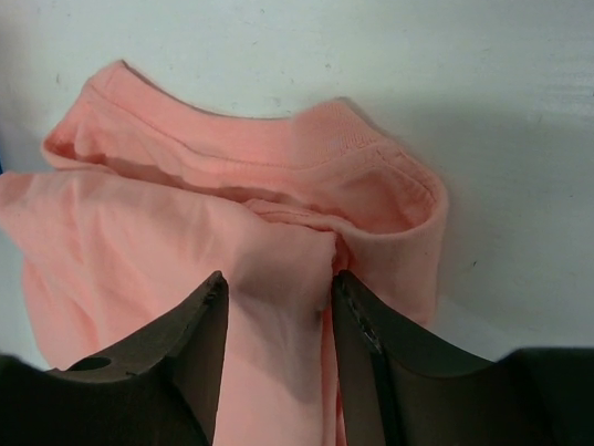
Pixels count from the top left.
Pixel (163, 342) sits 3.4 in from the camera.
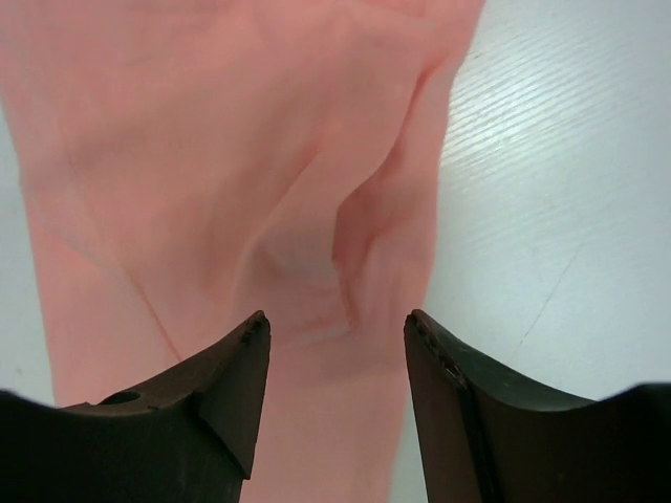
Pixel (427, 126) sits 7.7 in from the camera.
